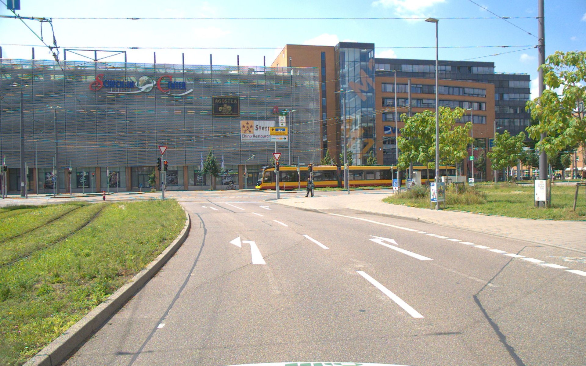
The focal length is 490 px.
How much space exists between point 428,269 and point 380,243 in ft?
12.4

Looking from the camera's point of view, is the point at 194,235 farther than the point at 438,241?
Yes

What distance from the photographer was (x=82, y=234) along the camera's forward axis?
1393 centimetres

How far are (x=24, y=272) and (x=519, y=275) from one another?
818 centimetres

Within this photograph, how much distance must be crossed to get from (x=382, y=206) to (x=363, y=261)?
1801 cm

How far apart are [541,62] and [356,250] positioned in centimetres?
1546

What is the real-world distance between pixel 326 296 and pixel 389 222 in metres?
13.1

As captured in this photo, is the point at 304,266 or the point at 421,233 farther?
the point at 421,233

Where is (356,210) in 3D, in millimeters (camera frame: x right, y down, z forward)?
(3149, 1587, 26645)

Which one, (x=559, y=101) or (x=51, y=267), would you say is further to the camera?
(x=559, y=101)

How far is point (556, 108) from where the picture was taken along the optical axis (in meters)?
19.2

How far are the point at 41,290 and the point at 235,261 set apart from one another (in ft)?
12.5

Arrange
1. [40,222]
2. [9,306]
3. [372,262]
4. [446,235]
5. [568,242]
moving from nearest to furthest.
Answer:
[9,306]
[372,262]
[568,242]
[446,235]
[40,222]

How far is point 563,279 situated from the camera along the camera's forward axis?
25.3 feet

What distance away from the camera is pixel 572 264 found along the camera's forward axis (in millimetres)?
9082

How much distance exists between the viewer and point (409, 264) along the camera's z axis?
9.32 m

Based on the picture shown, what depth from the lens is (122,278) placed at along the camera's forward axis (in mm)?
7488

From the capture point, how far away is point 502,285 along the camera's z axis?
24.3 feet

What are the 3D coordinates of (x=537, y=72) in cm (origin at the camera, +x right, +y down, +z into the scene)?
(927, -398, 1903)

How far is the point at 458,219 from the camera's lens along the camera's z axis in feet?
62.7

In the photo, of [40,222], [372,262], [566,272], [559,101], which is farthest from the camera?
[40,222]

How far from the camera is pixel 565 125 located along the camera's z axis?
18.5 meters

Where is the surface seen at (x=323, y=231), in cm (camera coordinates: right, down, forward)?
(82, 158, 1603)
